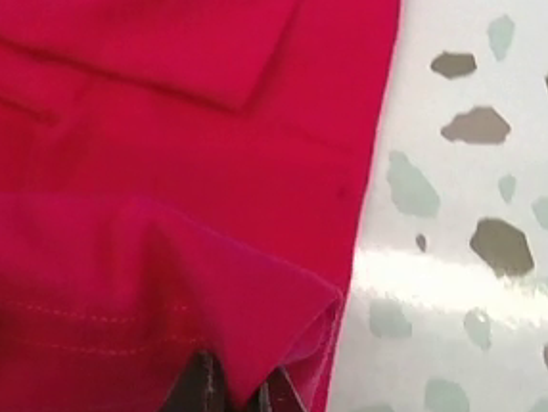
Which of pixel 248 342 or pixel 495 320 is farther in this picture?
pixel 495 320

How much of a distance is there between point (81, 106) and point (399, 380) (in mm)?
124

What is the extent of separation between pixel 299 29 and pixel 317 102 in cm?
2.2

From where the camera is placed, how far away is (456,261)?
232 millimetres

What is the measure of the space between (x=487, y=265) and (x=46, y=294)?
0.144 metres

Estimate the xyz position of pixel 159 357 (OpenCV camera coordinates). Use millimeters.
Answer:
(-22, 29, 142)

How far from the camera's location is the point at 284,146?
0.742 ft

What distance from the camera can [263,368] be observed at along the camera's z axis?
125mm

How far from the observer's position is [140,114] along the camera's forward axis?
22.2 cm

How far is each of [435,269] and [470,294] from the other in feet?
0.043

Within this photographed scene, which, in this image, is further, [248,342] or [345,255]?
[345,255]

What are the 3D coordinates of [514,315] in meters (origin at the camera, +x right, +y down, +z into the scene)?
(0.073, 0.034, 0.231)

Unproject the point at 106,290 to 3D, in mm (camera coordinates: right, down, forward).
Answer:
(-31, 16, 138)

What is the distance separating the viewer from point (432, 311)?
22.9 cm

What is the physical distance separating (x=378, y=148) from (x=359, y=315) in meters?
0.051

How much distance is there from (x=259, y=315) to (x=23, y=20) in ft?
0.436

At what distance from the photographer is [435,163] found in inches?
9.26

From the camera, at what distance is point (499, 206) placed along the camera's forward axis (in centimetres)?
23.5

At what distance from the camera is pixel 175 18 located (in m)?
0.220

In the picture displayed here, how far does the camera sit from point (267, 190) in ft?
0.737
